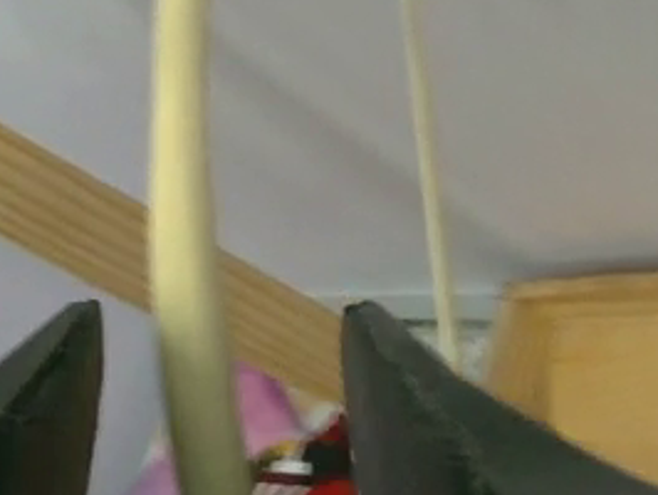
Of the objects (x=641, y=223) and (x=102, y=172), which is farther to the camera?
(x=102, y=172)

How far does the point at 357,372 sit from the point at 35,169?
0.342m

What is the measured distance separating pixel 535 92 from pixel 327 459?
13.48 inches

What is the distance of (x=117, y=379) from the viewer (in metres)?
1.081

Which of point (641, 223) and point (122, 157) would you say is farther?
point (122, 157)

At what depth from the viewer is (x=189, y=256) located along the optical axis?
13.8 centimetres

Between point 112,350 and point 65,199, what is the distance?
0.650 metres

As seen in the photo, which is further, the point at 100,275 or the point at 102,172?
the point at 102,172

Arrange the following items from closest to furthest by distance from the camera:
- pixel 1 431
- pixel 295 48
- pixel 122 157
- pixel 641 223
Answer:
1. pixel 1 431
2. pixel 295 48
3. pixel 641 223
4. pixel 122 157

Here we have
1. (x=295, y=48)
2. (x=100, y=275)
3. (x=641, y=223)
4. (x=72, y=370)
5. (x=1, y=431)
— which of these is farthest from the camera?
(x=641, y=223)

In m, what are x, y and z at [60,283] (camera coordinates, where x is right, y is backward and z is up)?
(-0.293, -1.038, -0.039)

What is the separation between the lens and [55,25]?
0.576m

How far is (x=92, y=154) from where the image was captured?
77.6 centimetres

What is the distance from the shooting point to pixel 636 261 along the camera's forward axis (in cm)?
65.7

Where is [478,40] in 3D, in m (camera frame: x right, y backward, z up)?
(0.070, -0.464, 0.098)

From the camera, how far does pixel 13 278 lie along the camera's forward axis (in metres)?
1.002

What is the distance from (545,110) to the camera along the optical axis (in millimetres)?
509

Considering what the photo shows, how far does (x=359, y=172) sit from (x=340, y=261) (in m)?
0.200

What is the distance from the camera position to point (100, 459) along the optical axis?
1060mm

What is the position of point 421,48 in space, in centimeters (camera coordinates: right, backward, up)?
(4.5, -47.7, 9.8)

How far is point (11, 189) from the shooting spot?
1.435 ft

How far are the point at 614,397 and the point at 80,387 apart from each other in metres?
0.577

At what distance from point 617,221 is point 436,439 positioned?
54.4 cm
